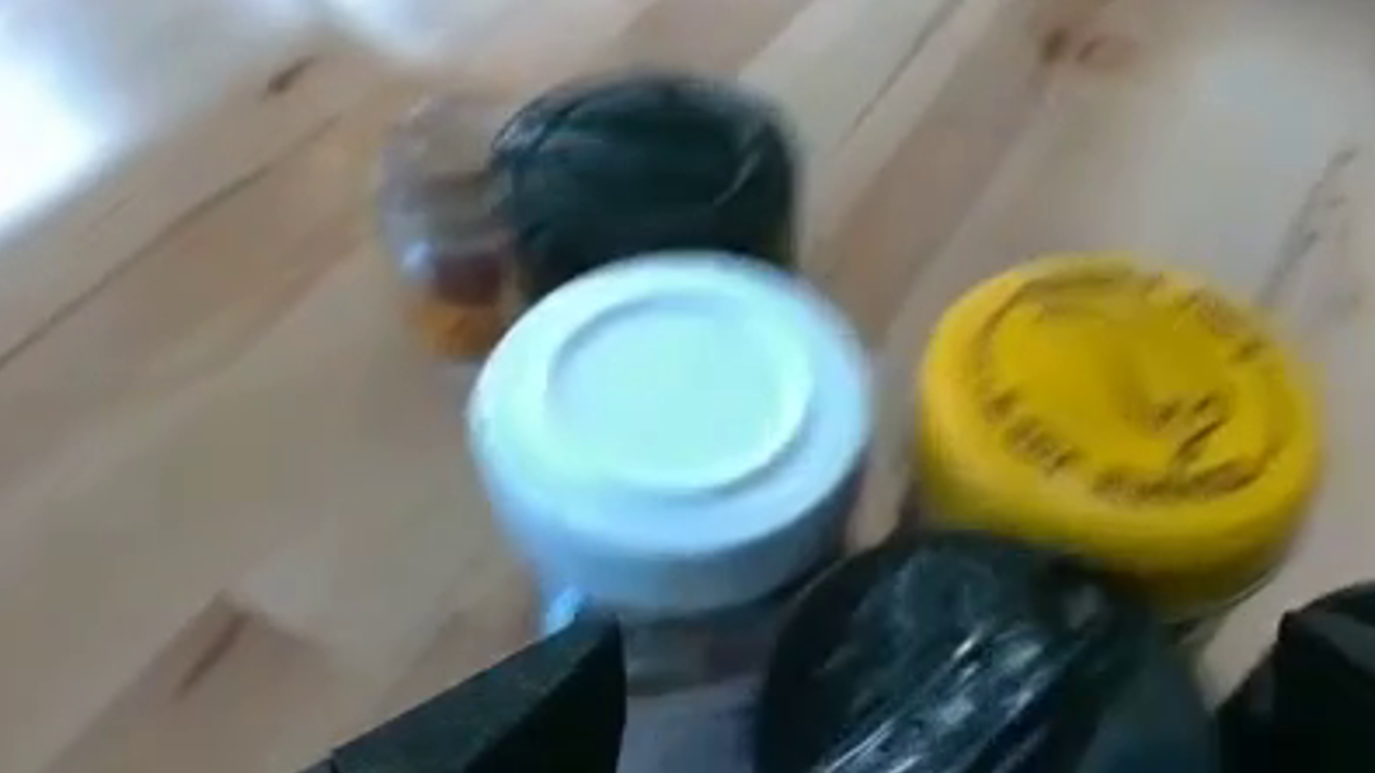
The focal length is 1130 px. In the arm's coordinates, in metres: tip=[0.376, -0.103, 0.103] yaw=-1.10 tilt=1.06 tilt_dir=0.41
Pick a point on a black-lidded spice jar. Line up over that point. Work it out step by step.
Black-lidded spice jar: at (972, 746)
Going straight down, the gripper lands at: (931, 679)
Error right in the image ≈ 0.004 m
Error up in the image ≈ -0.008 m
Image right, in the arm's axes = (cos(yaw), sin(yaw)) = (cos(-1.10), sin(-1.10)) = (0.454, -0.891)
Image up, in the arm's axes = (-sin(yaw), cos(yaw)) = (0.891, 0.454)
Move = error right · image right + error up · image up = 0.004 · (0.454, -0.891) + (-0.008) · (0.891, 0.454) = (-0.005, -0.007) m
New position = tip + move = (0.376, -0.103) + (-0.005, -0.007) = (0.371, -0.110) m
Distance to move = √((-0.005)² + (-0.007)²) = 0.009 m
Lined up before moving (within 0.02 m)? 0.009 < 0.02, so yes
